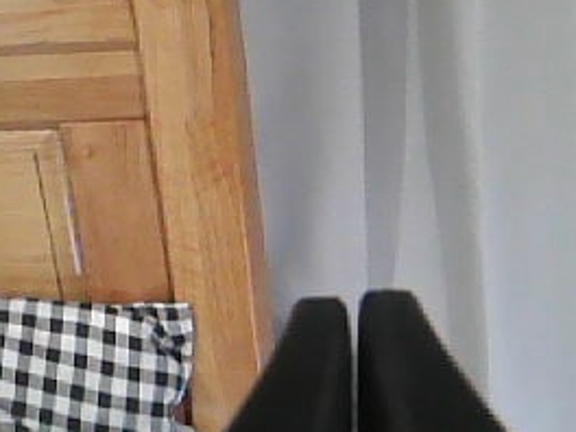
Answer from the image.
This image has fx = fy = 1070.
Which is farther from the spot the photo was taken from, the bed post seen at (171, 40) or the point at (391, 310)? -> bed post seen at (171, 40)
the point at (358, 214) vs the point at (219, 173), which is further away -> point at (358, 214)
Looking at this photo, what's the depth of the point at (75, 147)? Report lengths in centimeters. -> 78
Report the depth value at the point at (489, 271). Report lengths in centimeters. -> 83
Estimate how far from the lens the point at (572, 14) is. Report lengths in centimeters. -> 81
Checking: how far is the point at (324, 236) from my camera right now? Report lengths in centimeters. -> 91
